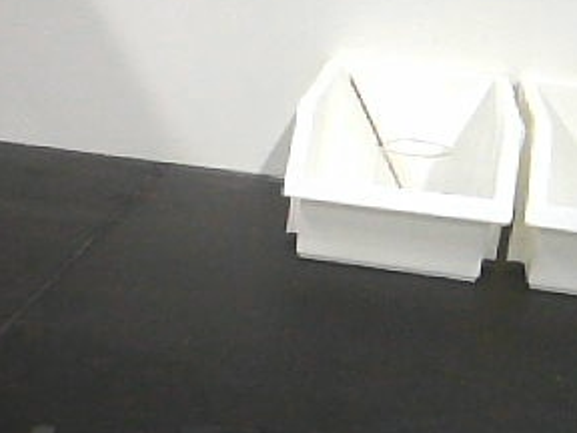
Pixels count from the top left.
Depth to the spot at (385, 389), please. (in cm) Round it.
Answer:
roughly 55 cm
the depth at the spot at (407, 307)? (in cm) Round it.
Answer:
roughly 65 cm
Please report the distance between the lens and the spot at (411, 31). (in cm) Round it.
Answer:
roughly 89 cm
